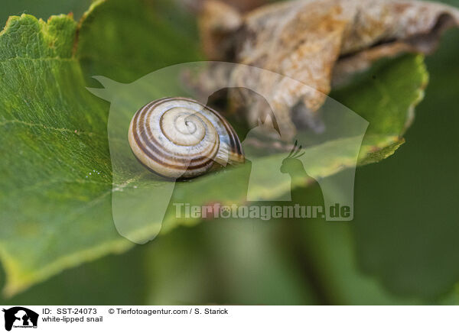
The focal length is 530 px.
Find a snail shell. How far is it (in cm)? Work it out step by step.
Location: (182, 138)
Edge pixels: (130, 129), (242, 149)
Size in pixels = sqrt((242 - 130)**2 + (149 - 129)**2) = 114 px
Physical size ~ 1.9 cm
Distance = focal length * physical size / size in pixels = 530 * 1.9 / 114 = 8.8 cm
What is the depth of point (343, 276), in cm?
10.9
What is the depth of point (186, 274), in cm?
10.8
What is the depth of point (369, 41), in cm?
10.5
